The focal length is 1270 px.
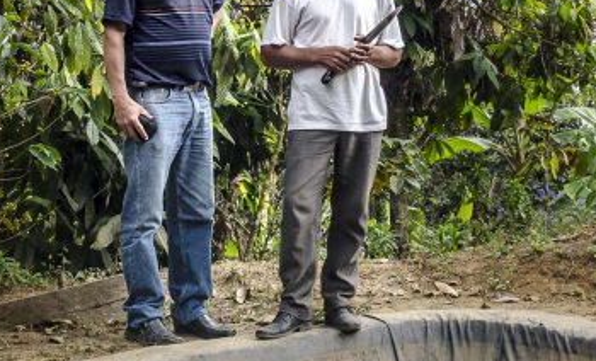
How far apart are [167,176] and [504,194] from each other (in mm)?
4669

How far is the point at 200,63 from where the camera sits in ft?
15.4

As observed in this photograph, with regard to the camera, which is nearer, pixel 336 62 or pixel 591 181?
pixel 336 62

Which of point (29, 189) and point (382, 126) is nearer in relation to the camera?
point (382, 126)

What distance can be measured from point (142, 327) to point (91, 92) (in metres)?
1.05

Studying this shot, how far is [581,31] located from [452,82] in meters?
0.88

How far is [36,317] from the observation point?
17.5 ft

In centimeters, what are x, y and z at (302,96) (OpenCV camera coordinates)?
(2, -32, 474)

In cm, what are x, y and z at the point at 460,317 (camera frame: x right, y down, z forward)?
(65, 54, 507)

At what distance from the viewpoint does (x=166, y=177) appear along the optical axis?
4.62 meters

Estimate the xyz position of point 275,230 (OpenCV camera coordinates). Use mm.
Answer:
(-153, 333, 8457)

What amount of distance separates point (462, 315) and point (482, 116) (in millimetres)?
3475

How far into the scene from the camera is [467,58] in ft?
25.0

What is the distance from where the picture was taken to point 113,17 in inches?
176

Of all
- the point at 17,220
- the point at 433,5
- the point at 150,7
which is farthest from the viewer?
the point at 433,5

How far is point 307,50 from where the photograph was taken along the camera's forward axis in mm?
4645

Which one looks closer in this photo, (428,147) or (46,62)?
(46,62)

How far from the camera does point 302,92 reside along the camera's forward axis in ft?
15.5

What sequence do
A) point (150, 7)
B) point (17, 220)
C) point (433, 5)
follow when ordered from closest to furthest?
point (150, 7)
point (17, 220)
point (433, 5)

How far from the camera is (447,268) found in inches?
245

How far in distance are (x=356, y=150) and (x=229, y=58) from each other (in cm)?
122

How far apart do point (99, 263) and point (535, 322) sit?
245 centimetres

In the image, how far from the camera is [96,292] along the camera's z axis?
5.53 meters
